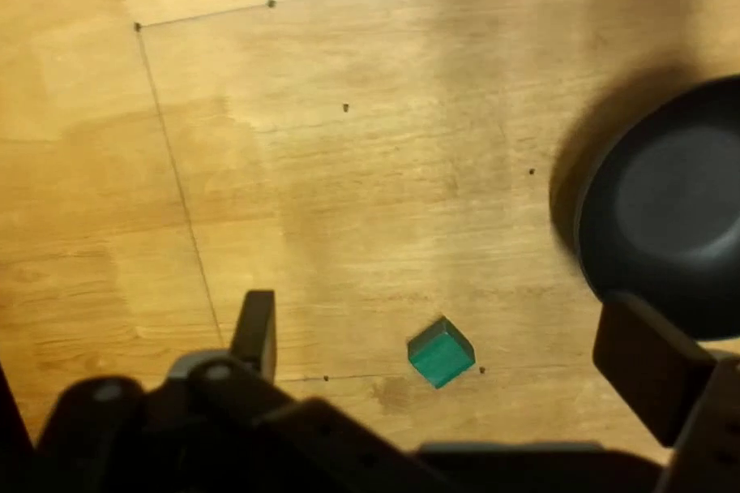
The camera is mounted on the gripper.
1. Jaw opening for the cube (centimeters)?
About 5.5 cm.
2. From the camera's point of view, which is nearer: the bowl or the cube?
The bowl.
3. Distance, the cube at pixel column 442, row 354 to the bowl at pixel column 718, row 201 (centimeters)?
About 25.0 cm.
